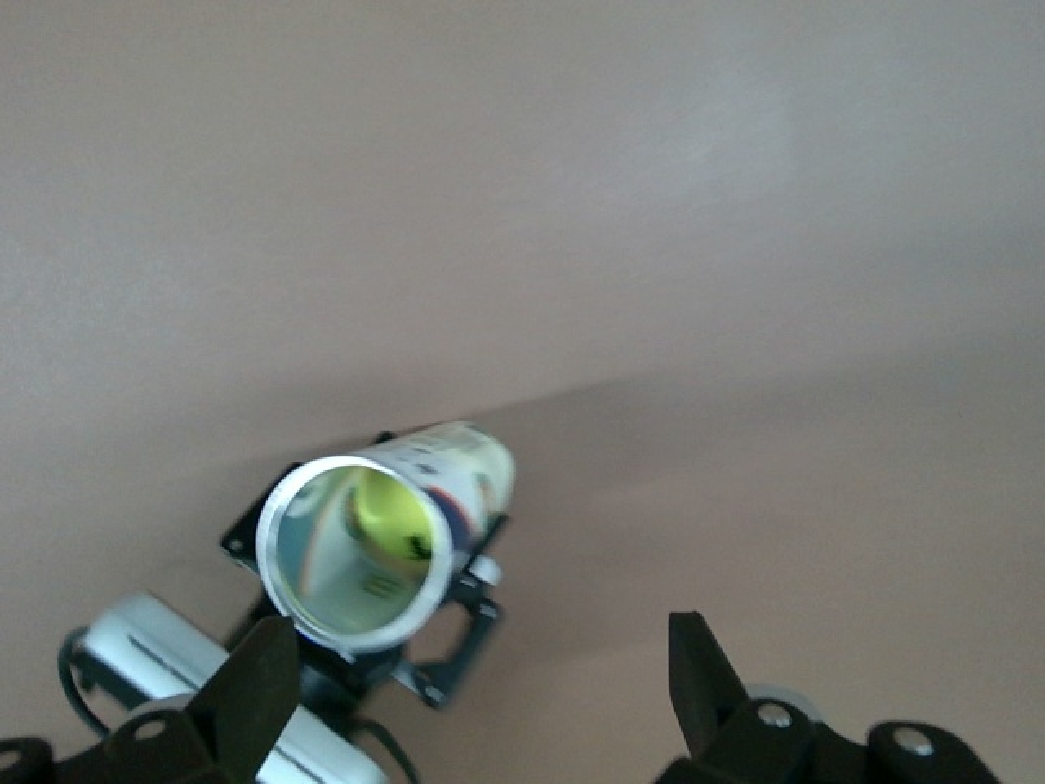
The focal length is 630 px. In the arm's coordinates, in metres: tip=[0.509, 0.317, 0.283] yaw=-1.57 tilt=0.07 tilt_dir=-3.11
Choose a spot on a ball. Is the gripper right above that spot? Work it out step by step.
Ball: pixel (394, 523)
Where the gripper would land: (505, 405)
Gap right in the image ≈ -0.048 m
Gap up in the image ≈ -0.022 m
Image right, in the arm's axes = (cos(yaw), sin(yaw)) = (cos(-1.57), sin(-1.57)) = (0.001, -1.000)
Image up, in the arm's axes = (-sin(yaw), cos(yaw)) = (1.000, 0.001)
Move = gap right × image right + gap up × image up = -0.048 × (0.001, -1.000) + (-0.022) × (1.000, 0.001) = (-0.022, 0.048) m
Goal = tip + move = (0.509, 0.317) + (-0.022, 0.048) = (0.487, 0.365) m
Length of the move = √((-0.022)² + 0.048²) = 0.053 m
Lined up (within 0.02 m)? 0.053 ≥ 0.02, so no
